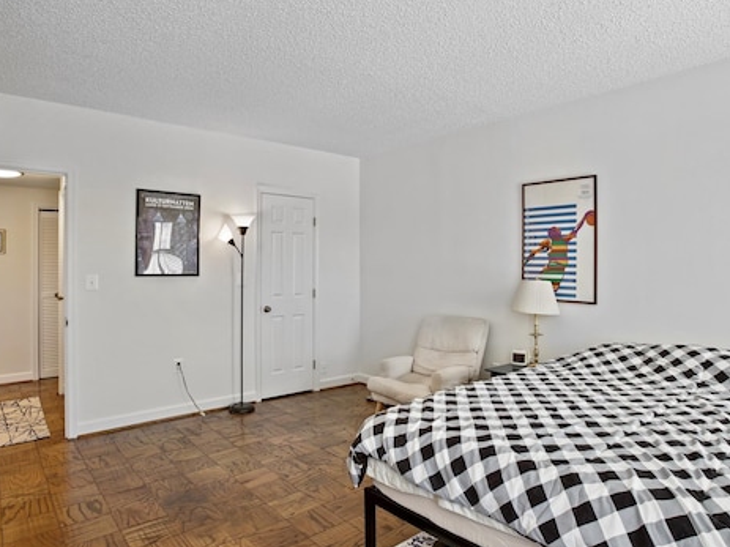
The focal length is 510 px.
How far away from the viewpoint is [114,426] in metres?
4.19

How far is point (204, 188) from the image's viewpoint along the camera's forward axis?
458 centimetres

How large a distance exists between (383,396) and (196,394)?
1736mm

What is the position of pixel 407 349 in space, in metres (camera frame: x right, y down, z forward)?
(0.44, 0.76, 5.06)

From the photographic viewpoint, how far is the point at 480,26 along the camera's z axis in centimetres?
250

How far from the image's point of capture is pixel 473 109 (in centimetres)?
383

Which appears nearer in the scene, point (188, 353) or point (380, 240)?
point (188, 353)

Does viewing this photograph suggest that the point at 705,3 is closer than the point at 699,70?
Yes

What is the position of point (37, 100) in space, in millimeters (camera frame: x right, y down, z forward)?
(-2327, -1240, 3852)

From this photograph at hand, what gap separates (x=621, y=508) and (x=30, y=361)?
256 inches

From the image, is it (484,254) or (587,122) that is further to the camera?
(484,254)

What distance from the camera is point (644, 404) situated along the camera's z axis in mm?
2285

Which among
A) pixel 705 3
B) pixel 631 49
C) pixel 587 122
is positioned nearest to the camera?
pixel 705 3

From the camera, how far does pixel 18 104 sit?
379cm

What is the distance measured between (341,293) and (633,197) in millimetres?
3157

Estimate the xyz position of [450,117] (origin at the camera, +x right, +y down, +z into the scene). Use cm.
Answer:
(70, -126, 405)

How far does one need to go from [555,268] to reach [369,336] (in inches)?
95.8

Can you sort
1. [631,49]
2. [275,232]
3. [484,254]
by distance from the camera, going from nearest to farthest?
[631,49], [484,254], [275,232]

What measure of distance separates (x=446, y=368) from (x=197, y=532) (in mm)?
2140

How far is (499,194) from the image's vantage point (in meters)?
4.13

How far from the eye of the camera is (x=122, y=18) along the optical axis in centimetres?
255

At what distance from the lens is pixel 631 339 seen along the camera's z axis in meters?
3.24

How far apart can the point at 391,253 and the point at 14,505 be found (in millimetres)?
3502
